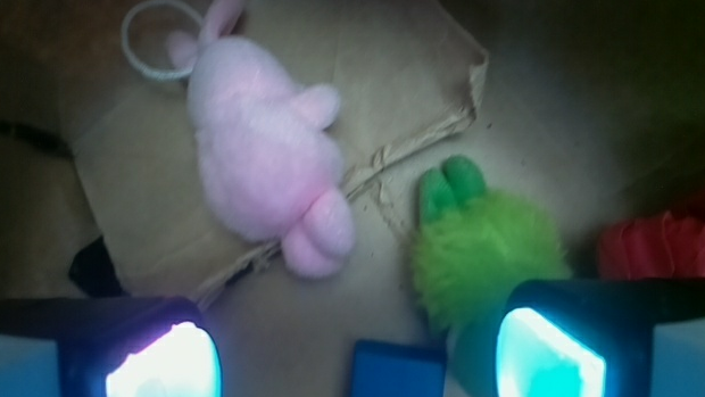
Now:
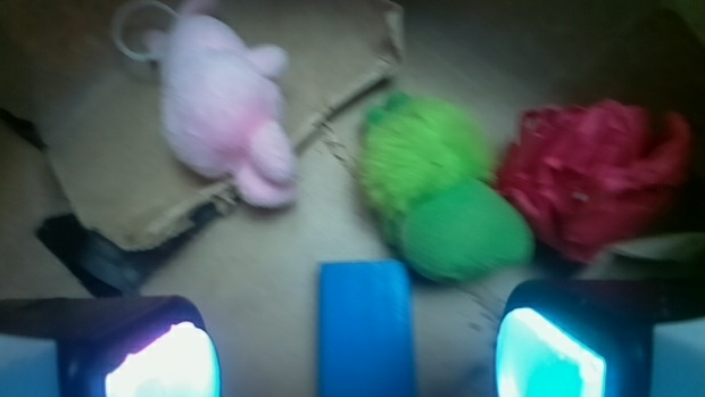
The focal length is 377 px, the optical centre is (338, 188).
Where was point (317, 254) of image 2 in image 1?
[354, 325]
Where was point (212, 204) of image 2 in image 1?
[252, 263]
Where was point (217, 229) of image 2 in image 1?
[254, 283]
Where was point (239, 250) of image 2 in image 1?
[273, 309]
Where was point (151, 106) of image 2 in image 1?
[184, 125]
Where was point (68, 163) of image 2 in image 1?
[97, 183]
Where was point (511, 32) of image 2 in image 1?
[621, 101]
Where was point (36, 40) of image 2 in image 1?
[51, 45]
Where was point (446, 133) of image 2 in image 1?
[519, 257]
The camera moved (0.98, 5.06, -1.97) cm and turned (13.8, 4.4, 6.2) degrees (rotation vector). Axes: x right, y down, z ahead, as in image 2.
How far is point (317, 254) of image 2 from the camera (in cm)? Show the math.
Same point in image 1: (354, 325)
Lens distortion: small
Without the rotation = (354, 325) rotated by (-13.8, -4.4, -6.2) degrees = (347, 438)
Shift in y = 438 − 254 = 184 px
Pixels from centre = 438 − 188 = 250 px
Depth = (focal length × move down − pixels from centre × move ahead) ÷ shift = (377 × 5.06 − 250 × (-1.97)) ÷ 184 = (1907.62 − (-492.5)) ÷ 184 = 2400.12 ÷ 184 = 13.0 cm
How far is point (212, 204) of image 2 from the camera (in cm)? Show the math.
Same point in image 1: (252, 263)
Lens distortion: small
Without the rotation = (252, 263) rotated by (-13.8, -4.4, -6.2) degrees = (227, 379)
Shift in y = 379 − 204 = 175 px
Pixels from centre = 379 − 188 = 191 px
Depth = (focal length × move down − pixels from centre × move ahead) ÷ shift = (377 × 5.06 − 191 × (-1.97)) ÷ 175 = (1907.62 − (-376.27)) ÷ 175 = 2283.89 ÷ 175 = 13.1 cm
